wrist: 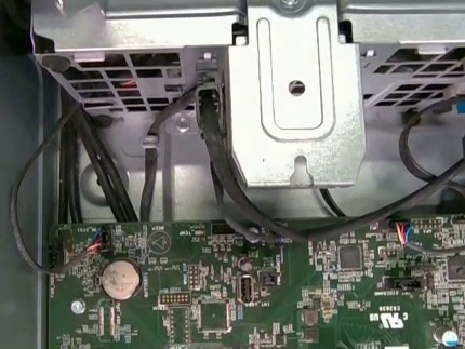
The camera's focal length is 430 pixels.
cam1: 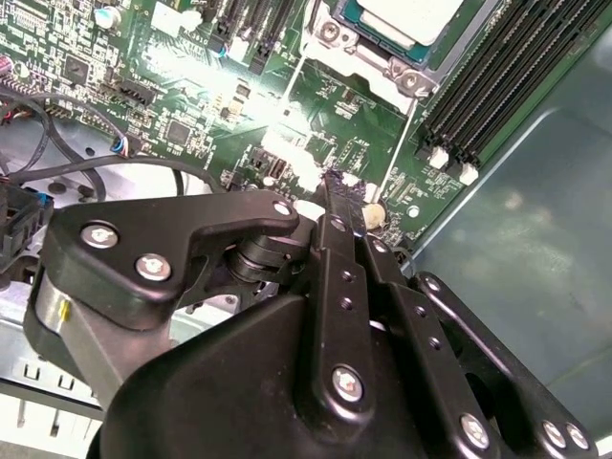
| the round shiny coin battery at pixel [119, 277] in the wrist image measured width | 22 millimeters |
